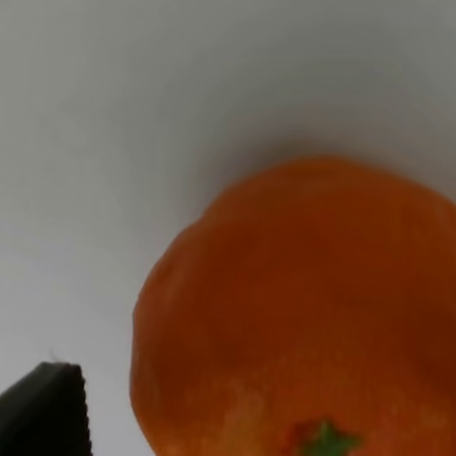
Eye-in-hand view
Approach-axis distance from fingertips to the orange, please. ~0.5 centimetres
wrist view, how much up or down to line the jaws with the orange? up: 0.9 centimetres
